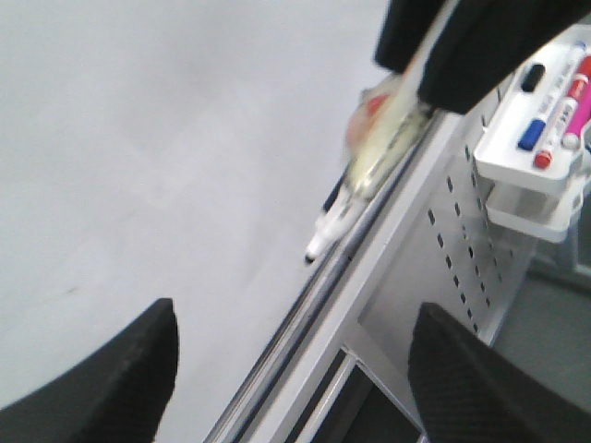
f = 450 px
what depth is point <520, 172> at
Use centimeters. A rough figure will do. Leave out the unit.
44
Depth of point <485, 245> from the viewer (centimeters)? A rough figure will do. Leave out the unit.
55
Which is more close to camera, point <284, 233> or point <342, 185>?
point <342, 185>
does point <428, 202> sit closer to the lens than point <315, 247> does
(yes/no)
no
Camera-to-point <57, 331> range (centimeters)? A rough figure will do. Leave out the unit.
18
